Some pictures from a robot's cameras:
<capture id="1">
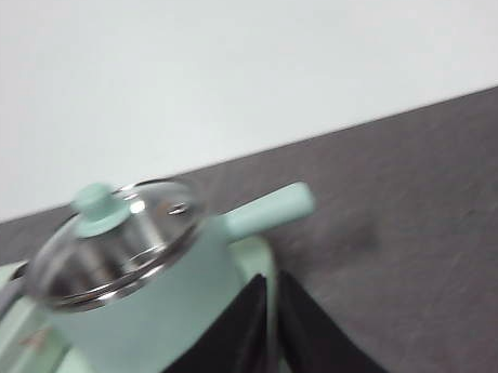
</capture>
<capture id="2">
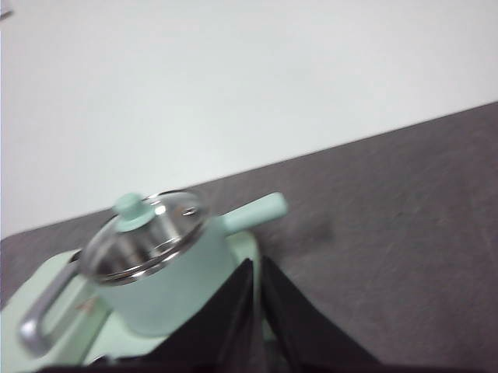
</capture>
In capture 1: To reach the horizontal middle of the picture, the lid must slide right.
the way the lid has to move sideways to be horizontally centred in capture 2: right.
